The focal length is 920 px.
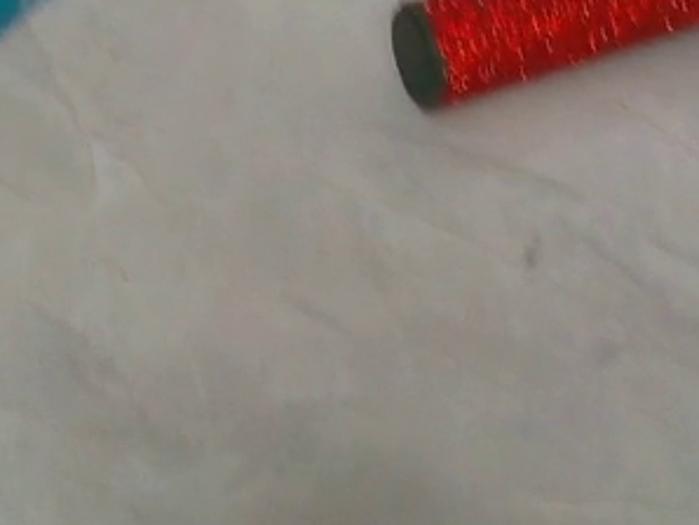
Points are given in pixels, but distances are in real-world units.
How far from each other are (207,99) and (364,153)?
6.4 centimetres

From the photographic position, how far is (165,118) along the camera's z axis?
334mm

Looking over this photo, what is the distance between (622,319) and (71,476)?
166mm

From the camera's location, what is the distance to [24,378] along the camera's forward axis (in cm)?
26.7

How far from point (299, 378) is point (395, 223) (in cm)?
6.6

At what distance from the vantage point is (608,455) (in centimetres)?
25.1

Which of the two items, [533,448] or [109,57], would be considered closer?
[533,448]

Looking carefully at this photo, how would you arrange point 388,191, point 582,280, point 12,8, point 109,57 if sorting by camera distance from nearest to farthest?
1. point 582,280
2. point 388,191
3. point 109,57
4. point 12,8

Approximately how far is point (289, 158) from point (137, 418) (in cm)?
10.9

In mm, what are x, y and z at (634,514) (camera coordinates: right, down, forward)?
(75, 66, 241)

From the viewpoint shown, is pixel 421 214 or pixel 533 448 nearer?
pixel 533 448

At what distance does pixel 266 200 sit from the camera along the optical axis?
12.18 inches

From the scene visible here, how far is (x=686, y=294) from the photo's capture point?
0.284 meters

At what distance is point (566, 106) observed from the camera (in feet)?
1.100

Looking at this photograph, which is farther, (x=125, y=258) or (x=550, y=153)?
(x=550, y=153)

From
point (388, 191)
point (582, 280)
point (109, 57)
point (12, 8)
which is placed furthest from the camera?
point (12, 8)

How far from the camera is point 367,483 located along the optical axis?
247 millimetres

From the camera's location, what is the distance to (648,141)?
1.066ft

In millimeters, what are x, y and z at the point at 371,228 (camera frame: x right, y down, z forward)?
(7, -11, 301)

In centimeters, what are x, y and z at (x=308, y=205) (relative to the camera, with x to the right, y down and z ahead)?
(-1.4, -1.9, 30.8)

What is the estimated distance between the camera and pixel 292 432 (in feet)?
0.839

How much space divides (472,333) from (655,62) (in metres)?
0.146

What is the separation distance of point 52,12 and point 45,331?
0.517 ft
